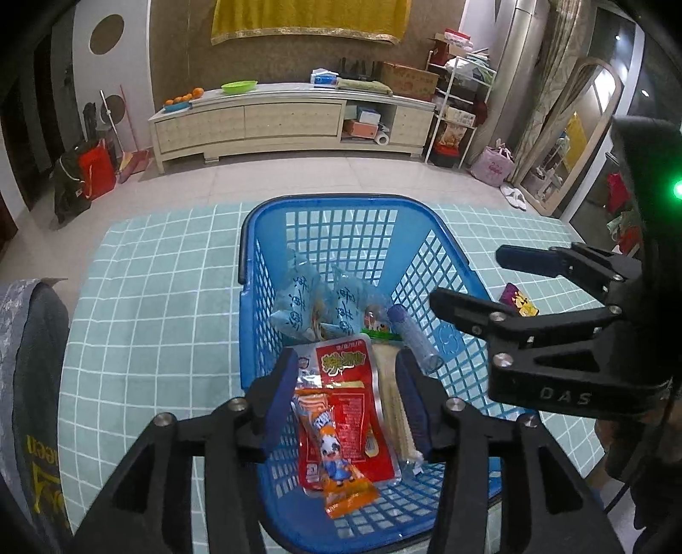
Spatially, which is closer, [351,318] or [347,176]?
[351,318]

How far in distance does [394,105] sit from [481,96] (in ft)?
1.93

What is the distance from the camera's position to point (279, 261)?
0.24m

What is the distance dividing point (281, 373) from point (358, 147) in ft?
5.07

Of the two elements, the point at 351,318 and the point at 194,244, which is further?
the point at 194,244

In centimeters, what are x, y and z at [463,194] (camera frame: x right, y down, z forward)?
(69.6, -53.1, 137.0)

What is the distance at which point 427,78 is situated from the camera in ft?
3.67

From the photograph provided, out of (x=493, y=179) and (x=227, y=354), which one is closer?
(x=227, y=354)

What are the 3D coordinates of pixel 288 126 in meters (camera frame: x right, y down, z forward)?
(-0.301, -0.842, 1.185)

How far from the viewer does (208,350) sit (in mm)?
243

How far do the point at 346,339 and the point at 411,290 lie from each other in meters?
0.09

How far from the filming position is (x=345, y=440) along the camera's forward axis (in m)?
0.18

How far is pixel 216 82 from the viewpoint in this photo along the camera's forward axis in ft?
3.50

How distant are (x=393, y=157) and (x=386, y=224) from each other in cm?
146.0

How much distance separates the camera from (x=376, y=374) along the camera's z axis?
21.2 cm

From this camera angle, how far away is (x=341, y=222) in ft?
0.78

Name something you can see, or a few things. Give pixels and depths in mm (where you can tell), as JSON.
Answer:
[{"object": "small purple packet", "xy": [518, 301], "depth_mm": 333}, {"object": "blue mesh basket", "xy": [324, 200]}, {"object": "long cream cabinet", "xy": [256, 124], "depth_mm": 1118}, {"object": "red packet", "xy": [345, 384], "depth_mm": 210}, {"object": "orange snack stick", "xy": [337, 460], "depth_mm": 135}, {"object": "purple gum bottle", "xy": [414, 337], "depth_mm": 226}]

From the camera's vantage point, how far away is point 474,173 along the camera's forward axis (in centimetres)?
153.2
